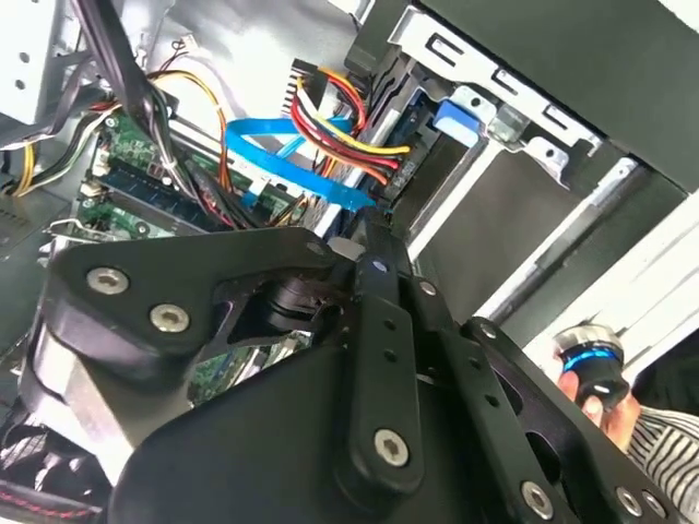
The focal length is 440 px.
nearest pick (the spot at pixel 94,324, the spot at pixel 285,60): The spot at pixel 94,324
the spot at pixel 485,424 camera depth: 3 inches
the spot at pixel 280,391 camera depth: 3 inches
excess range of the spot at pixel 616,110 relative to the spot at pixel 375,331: 2 inches
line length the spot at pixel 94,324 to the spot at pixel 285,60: 11 inches
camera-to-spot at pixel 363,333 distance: 3 inches
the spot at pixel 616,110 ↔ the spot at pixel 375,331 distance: 5 inches
